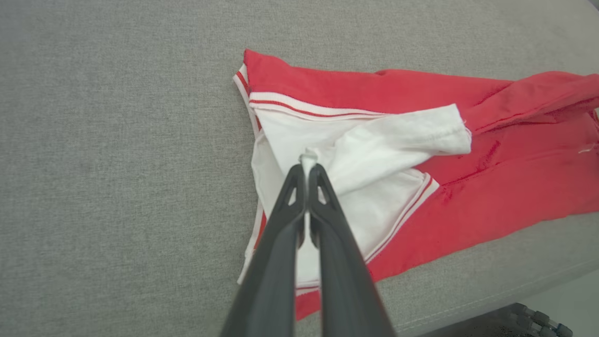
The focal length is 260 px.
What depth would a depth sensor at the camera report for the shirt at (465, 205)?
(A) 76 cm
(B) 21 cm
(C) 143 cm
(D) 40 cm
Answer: (B) 21 cm
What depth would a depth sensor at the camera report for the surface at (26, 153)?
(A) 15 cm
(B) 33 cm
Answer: (A) 15 cm
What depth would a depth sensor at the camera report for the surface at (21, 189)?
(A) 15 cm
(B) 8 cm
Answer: (A) 15 cm
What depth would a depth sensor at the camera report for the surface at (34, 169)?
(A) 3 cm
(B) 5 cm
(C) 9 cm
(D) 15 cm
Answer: (D) 15 cm
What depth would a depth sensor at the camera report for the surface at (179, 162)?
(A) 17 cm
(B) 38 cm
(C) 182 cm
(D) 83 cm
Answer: (A) 17 cm
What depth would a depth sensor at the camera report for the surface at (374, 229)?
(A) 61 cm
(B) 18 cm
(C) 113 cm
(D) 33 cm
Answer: (B) 18 cm
